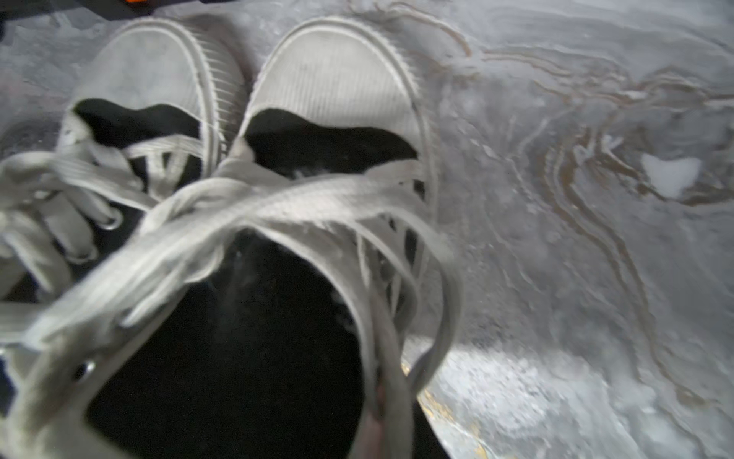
the shoe at x=151, y=120 lateral side:
left
estimated depth of the shoe at x=151, y=120 (centimetres):
14.7
